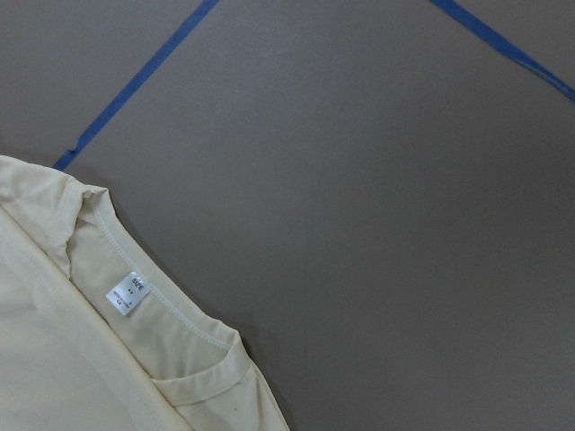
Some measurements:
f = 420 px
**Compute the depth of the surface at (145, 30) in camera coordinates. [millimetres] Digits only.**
327

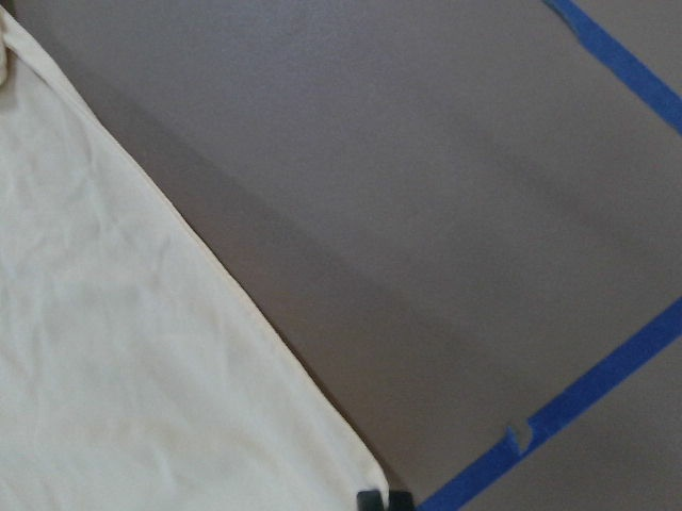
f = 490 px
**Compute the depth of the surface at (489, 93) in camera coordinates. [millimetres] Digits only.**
203

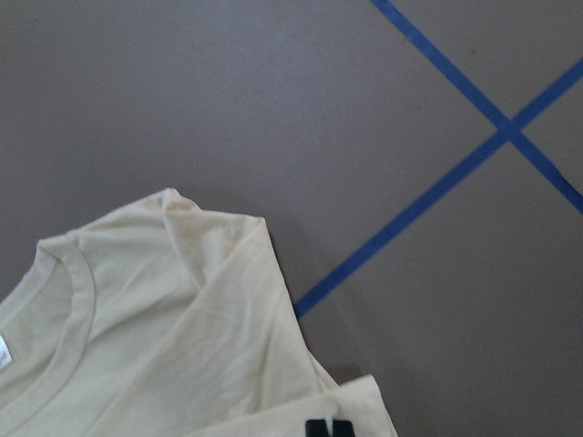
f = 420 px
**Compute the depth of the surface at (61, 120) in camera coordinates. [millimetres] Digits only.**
340

